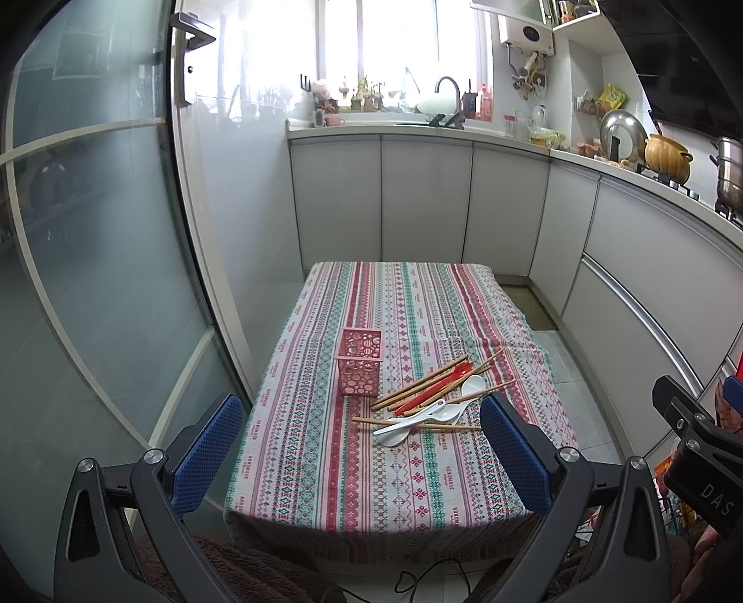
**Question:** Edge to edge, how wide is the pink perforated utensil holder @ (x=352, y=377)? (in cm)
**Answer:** 6.9 centimeters.

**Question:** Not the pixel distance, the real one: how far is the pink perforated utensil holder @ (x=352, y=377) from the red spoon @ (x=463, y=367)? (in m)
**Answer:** 0.232 meters.

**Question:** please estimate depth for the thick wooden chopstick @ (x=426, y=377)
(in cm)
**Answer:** 53.5 centimeters.

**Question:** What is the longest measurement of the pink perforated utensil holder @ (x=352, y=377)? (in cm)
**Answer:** 12.2 centimeters.

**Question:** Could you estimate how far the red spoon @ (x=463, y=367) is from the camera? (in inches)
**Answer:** 21.5 inches.

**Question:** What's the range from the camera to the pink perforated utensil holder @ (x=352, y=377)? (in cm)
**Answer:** 47.9 centimeters.

